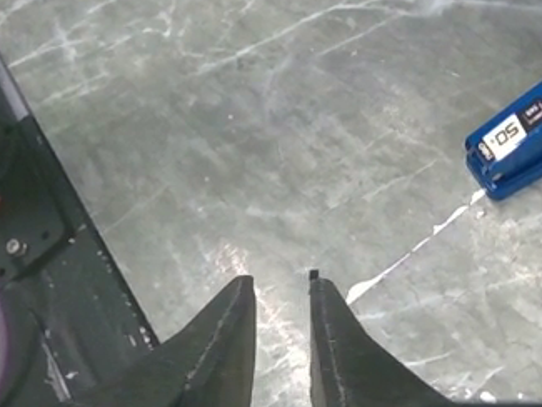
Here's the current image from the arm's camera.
As far as I can tell, the surface at (x=45, y=115) is 20 inches from the camera.
In camera coordinates, the surface at (x=50, y=142) has a depth of 19 inches.
From the lens, the surface at (x=432, y=74) is about 15 inches away.
The surface at (x=537, y=289) appears at a camera distance of 13 inches.
In camera coordinates, the surface at (x=244, y=372) has a depth of 5 inches.
As far as I can tell, the surface at (x=204, y=80) is 18 inches from the camera.
